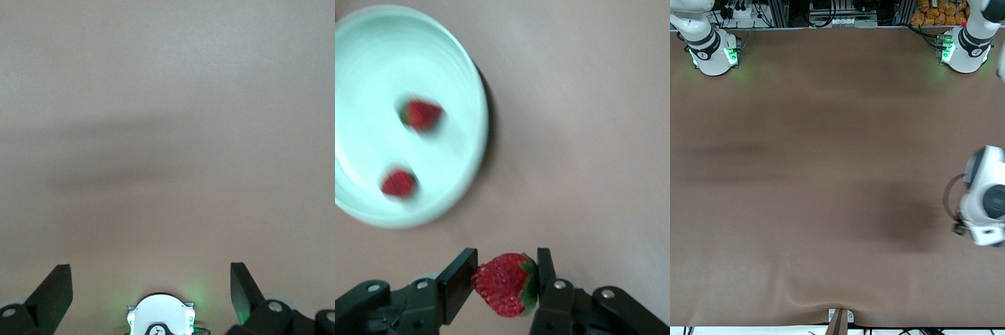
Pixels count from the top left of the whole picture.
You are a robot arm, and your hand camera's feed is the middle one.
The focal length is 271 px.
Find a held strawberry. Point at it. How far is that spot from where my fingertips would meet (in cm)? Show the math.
Where the fingertips would meet: at (505, 272), depth ~ 16.4 cm
Held strawberry: at (504, 283), depth ~ 13.1 cm
Forward = object depth - fingertip depth = 13.1 - 16.4 = -3.3 cm
Right of the fingertips ~ 0.2 cm
Down from the fingertips ~ -0.7 cm
Straight-line distance = sqrt(forward**2 + right**2 + down**2) = sqrt((-3.3)**2 + 0.2**2 + (-0.7)**2) = 3.4 cm
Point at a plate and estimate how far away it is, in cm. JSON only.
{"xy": [338, 63], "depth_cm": 26.9}
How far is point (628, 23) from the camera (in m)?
0.227
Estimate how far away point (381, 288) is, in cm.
10.8
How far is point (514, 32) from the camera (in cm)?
24.6
